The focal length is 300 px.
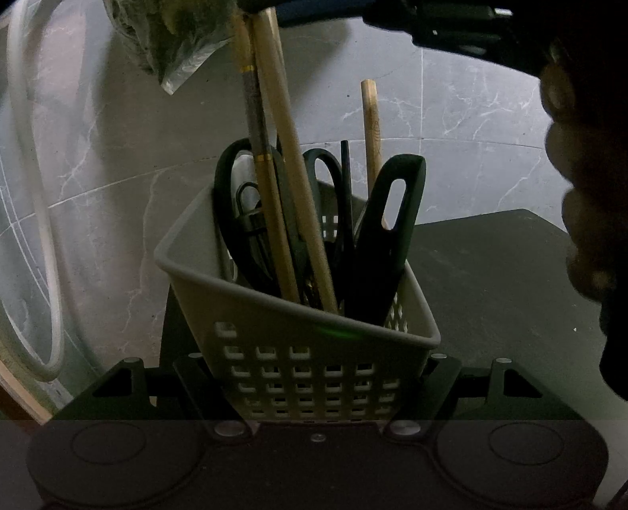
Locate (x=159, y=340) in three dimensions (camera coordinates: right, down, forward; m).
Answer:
(-0.258, 0.140, 0.436)

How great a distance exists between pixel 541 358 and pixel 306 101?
0.393m

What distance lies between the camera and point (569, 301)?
0.943ft

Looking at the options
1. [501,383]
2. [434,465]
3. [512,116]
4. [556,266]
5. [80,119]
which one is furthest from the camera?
[512,116]

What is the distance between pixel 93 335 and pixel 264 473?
1.673 ft

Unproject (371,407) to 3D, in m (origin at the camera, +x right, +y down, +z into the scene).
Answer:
(0.020, 0.054, 0.095)

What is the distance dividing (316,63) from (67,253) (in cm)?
41.8

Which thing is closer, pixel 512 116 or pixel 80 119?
pixel 80 119

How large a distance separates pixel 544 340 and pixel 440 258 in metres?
0.184

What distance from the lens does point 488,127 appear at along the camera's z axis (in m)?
0.422

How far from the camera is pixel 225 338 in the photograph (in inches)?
3.16

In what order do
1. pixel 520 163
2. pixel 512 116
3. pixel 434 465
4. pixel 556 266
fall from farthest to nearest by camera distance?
pixel 520 163
pixel 512 116
pixel 556 266
pixel 434 465

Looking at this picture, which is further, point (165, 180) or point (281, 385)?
point (165, 180)

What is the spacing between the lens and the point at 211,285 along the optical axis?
0.072 m

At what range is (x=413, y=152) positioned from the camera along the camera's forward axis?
409 millimetres

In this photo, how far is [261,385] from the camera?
90 mm

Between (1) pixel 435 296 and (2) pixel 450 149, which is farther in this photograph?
(2) pixel 450 149

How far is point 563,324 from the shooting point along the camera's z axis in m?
0.256

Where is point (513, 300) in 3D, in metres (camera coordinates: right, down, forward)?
(0.242, 0.052, 0.302)

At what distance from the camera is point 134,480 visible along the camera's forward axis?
36 millimetres

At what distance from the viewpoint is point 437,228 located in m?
0.461

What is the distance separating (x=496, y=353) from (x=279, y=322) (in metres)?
0.260

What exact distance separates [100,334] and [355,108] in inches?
20.54
